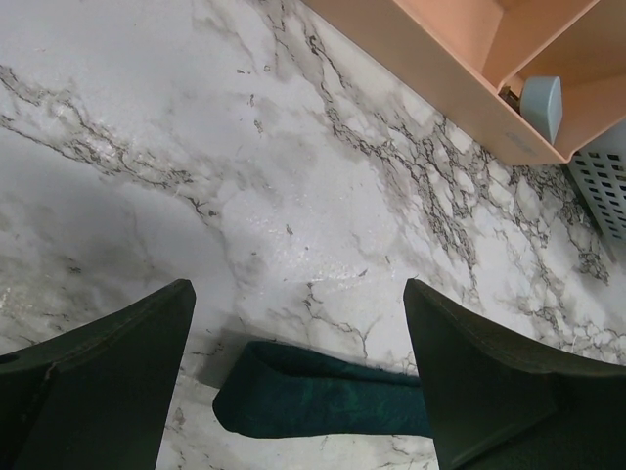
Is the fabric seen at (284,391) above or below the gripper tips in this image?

below

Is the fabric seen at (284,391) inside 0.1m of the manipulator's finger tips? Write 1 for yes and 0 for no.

1

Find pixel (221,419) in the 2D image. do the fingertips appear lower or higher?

higher

